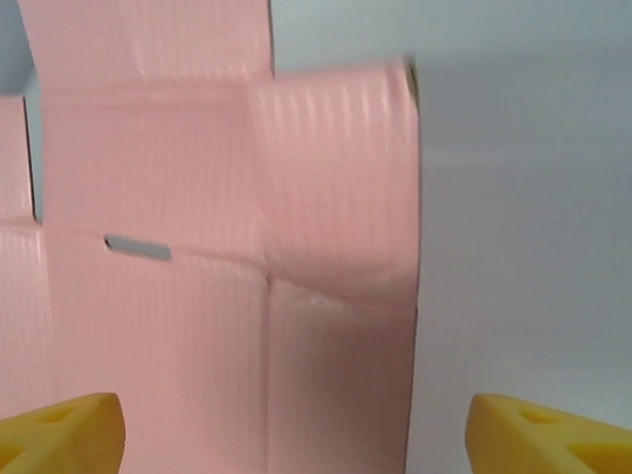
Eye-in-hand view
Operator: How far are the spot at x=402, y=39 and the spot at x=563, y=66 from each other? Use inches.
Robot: Looks like 4.4 in.
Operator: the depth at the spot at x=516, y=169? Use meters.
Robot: Maybe 0.239 m.
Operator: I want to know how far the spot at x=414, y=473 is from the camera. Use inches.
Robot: About 8.1 in from the camera.
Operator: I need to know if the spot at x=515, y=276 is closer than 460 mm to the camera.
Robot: yes
